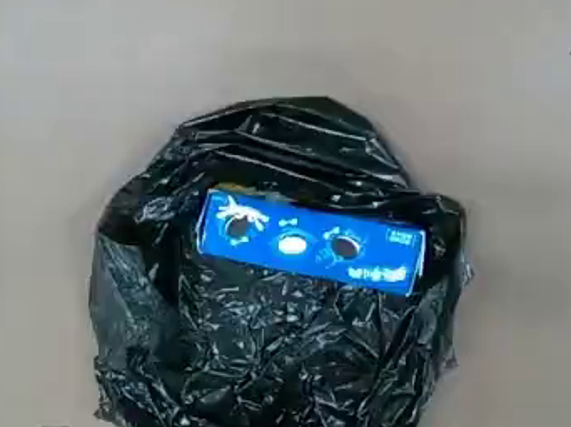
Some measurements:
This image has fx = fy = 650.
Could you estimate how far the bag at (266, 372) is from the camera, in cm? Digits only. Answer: 59.1
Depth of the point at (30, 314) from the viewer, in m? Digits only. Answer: 0.597
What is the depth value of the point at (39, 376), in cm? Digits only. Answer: 60.7
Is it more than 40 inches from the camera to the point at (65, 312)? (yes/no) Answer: No
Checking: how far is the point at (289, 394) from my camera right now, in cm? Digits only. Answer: 59.3
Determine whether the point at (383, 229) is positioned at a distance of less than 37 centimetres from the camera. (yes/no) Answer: No
